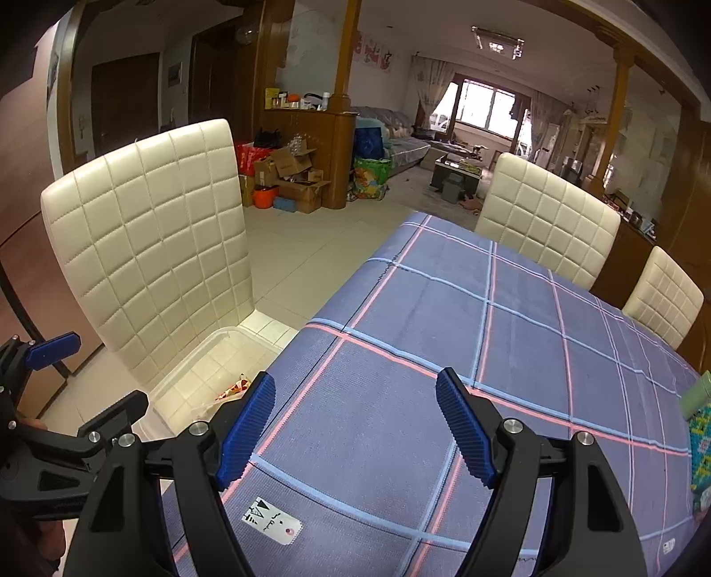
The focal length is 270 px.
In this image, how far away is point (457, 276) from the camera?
1.368 feet

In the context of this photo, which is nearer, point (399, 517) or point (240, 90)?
point (399, 517)

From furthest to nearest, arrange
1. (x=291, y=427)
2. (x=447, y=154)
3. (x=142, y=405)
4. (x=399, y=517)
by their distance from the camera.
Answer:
(x=447, y=154), (x=291, y=427), (x=399, y=517), (x=142, y=405)

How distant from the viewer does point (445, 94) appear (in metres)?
4.214

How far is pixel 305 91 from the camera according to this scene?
1859 millimetres

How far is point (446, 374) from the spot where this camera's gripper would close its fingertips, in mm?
44

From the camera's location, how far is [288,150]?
1.879 meters

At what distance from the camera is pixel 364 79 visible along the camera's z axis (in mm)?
3049

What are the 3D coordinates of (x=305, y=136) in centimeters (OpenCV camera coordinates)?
(-41.6, -138.1, 195.2)

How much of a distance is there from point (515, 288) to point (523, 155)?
5.748 metres

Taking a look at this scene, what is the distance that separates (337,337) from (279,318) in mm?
1078

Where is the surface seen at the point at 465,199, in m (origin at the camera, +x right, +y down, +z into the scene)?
(1.303, -1.213, 2.875)

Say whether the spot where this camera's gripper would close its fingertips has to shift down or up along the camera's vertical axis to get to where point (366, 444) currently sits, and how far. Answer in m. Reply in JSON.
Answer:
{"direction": "down", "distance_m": 0.086}

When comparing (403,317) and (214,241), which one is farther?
(214,241)

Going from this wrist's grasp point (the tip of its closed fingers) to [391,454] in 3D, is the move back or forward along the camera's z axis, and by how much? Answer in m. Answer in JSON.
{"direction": "forward", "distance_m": 0.078}

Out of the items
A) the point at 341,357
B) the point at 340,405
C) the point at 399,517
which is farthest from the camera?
the point at 341,357

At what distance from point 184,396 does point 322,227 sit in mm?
1736

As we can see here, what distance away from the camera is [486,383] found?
0.893ft

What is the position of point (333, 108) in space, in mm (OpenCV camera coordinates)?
(-171, -1539, 1777)

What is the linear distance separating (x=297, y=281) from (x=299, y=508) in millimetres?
1439

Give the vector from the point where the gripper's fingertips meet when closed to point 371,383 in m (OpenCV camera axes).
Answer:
(0.014, 0.044, 0.130)

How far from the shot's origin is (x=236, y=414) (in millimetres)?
82

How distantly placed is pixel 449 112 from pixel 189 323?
611.3 centimetres

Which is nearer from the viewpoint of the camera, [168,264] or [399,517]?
[399,517]

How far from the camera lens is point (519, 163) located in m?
0.520

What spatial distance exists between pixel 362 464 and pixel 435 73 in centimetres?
632.8

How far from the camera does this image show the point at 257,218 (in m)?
2.044
